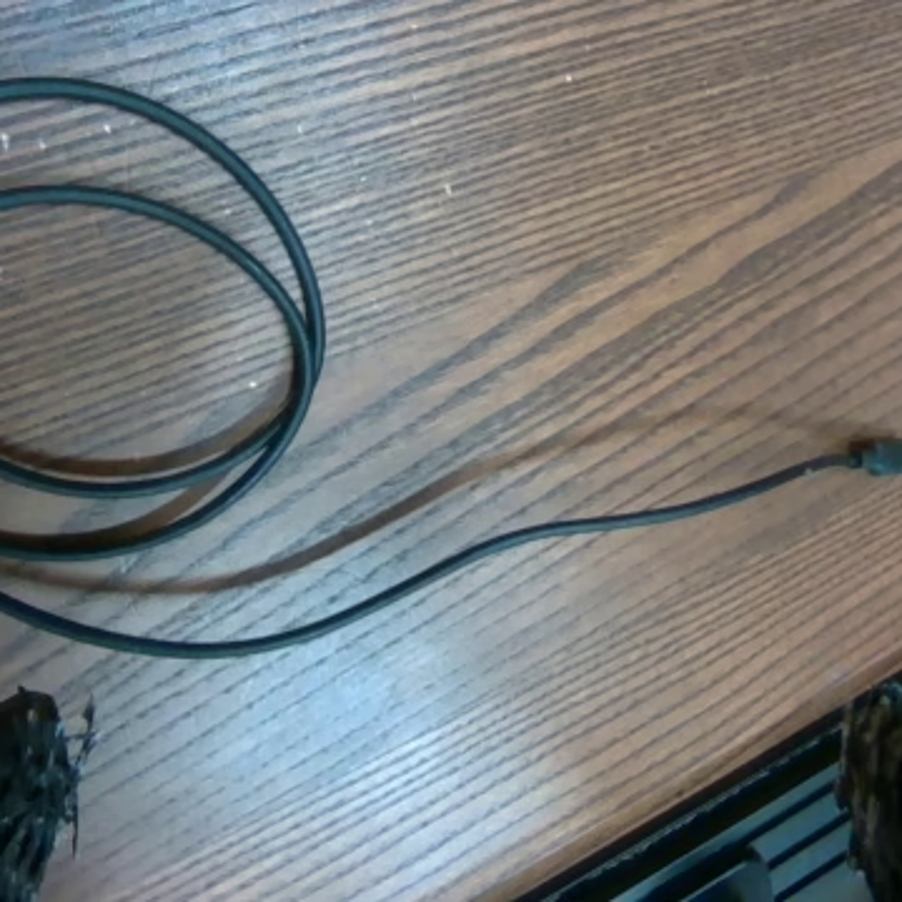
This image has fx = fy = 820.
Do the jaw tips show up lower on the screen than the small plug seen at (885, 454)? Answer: yes
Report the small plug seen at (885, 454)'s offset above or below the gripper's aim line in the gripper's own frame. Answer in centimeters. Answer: 5.2 centimeters down
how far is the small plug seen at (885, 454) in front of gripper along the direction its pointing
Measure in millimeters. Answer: 180 millimeters
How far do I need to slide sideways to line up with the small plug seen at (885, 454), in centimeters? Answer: 14.4 centimeters right
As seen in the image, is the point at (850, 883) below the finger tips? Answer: yes
